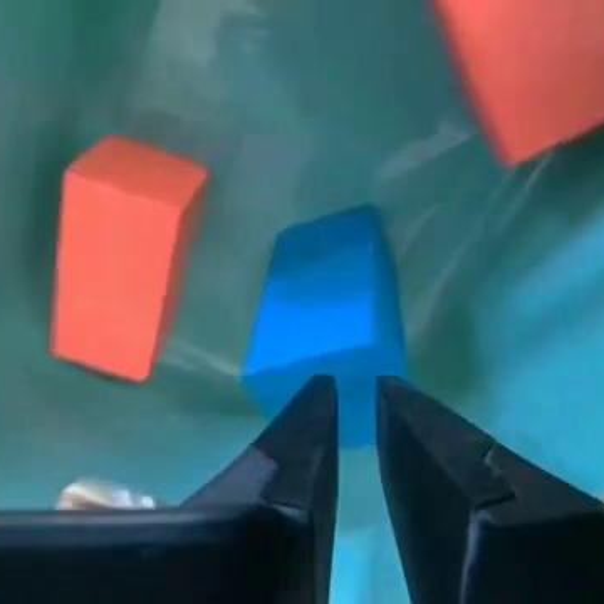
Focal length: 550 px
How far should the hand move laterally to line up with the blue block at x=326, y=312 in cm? left by 0.7 cm
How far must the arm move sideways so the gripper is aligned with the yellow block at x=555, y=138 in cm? can't see any yellow block
